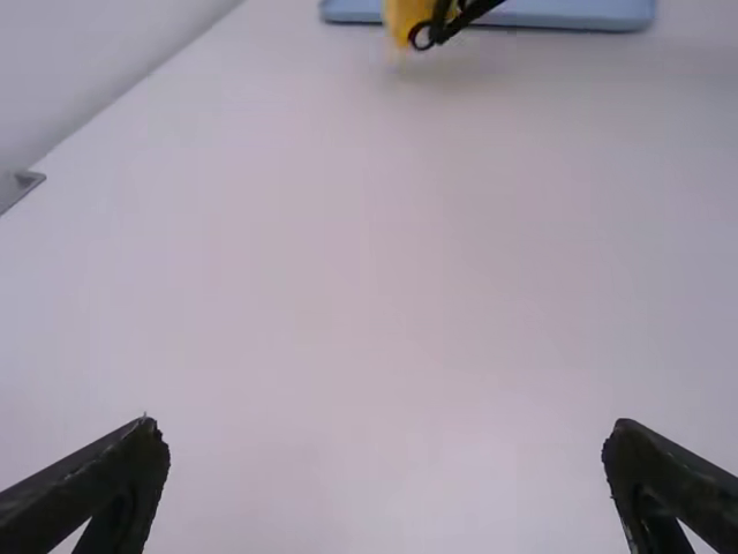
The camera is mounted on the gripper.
Depth-wise, the yellow assembly seen at (404, 17) or the spot at pixel (399, 450): which comes first?
The spot at pixel (399, 450) is the nearer one.
In this picture, how far from the camera is the spot at pixel (298, 195) in mm?
It's roughly 336 millimetres from the lens.
Tell me the distance between the camera and the spot at pixel (531, 509). Measure in mm.
About 188 millimetres from the camera.
